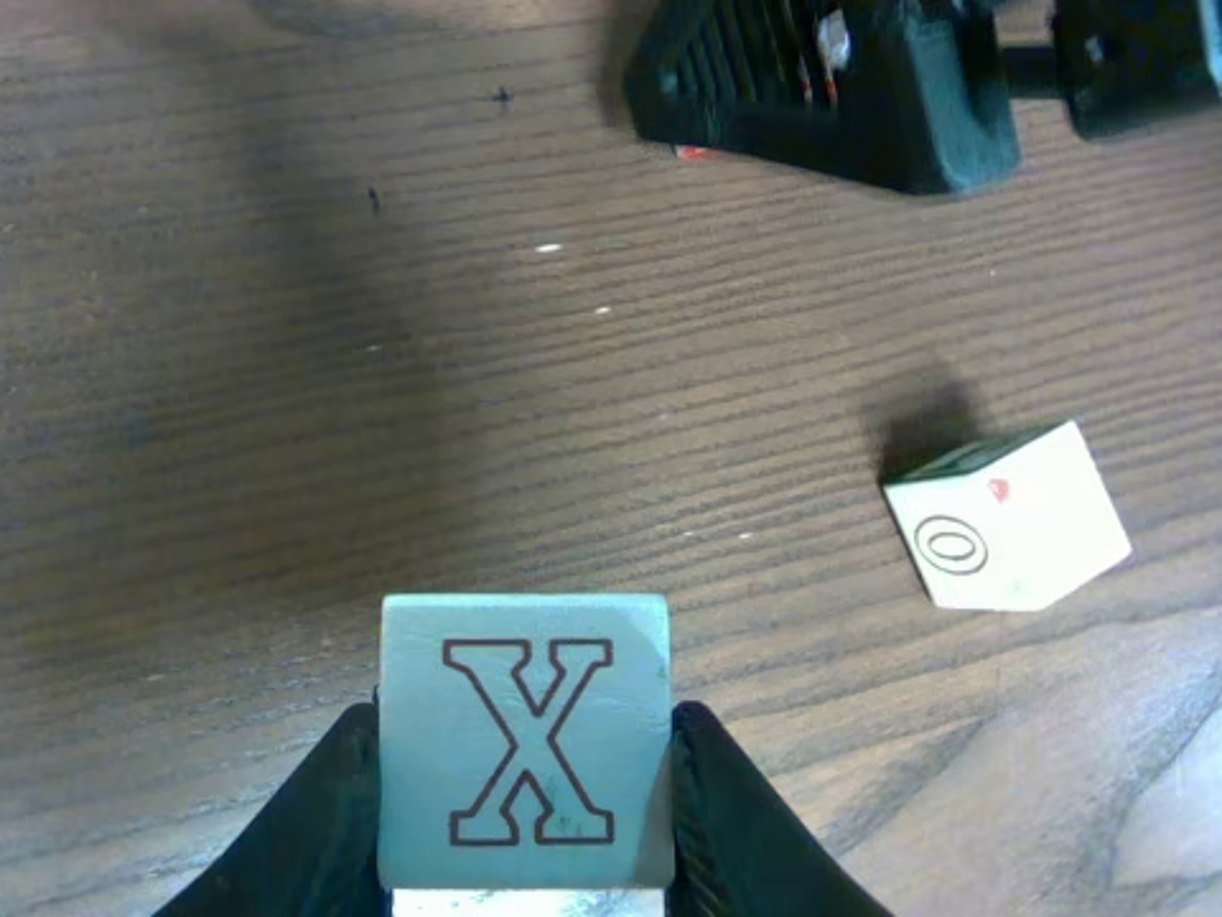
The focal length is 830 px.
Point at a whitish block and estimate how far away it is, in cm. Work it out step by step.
Location: (523, 676)
Endpoints: (380, 742), (668, 742)
Size in the image = 668 − 380 = 288 px
Physical size ≈ 2.9 cm
Depth = focal length × physical size / size in the image = 830 × 2.9 / 288 = 8.4 cm
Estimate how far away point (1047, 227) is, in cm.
21.7
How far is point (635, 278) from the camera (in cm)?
18.4
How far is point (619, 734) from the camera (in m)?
0.083
